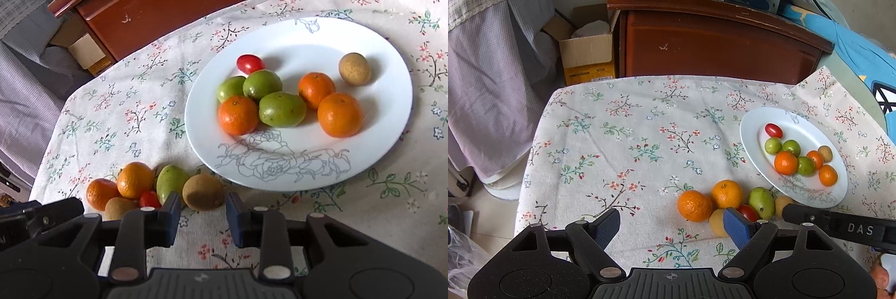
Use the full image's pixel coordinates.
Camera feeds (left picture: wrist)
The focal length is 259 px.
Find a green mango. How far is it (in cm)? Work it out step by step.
Pixel: (171, 183)
Endpoints: (160, 203), (178, 166)
Size in the image = sqrt((178 - 160)^2 + (203 - 166)^2) = 41 px
Physical size ≈ 3.1 cm
Distance from the camera = focal length * physical size / size in the image = 259 * 3.1 / 41 = 19.6 cm
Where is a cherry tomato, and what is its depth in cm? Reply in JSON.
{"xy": [149, 199], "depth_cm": 19.6}
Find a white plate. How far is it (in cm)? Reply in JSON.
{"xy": [387, 126], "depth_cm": 14.2}
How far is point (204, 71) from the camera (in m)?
0.269
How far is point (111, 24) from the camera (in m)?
0.359
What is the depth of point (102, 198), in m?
0.211
